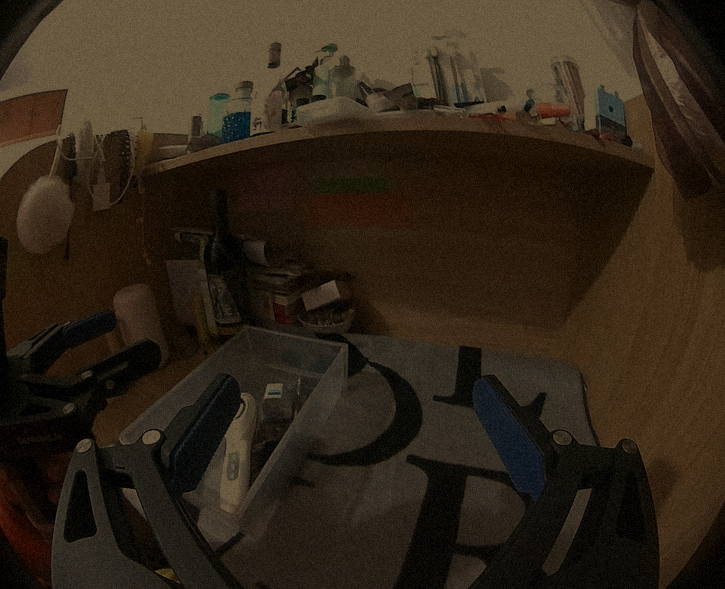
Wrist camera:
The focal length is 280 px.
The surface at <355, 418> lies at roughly 13.2 inches from the camera.
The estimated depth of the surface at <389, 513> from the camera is 8.3 inches.
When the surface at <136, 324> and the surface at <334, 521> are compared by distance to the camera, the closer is the surface at <334, 521>.
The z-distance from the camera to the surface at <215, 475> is 9.3 inches.
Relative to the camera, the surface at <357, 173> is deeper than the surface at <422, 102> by 9.7 inches.
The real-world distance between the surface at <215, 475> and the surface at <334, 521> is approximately 5.5 inches.
